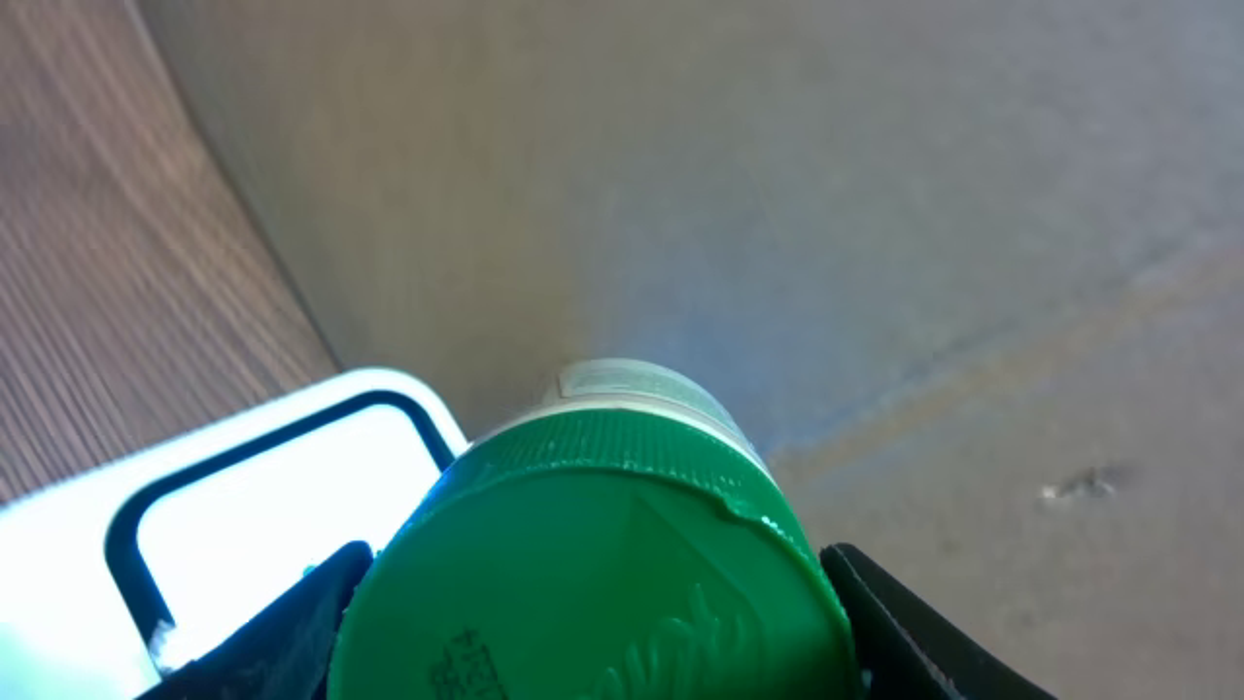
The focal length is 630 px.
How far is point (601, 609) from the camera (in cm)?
6.6
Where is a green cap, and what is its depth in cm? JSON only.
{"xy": [593, 572], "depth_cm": 6.6}
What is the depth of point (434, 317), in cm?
26.7
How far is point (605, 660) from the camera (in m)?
0.07
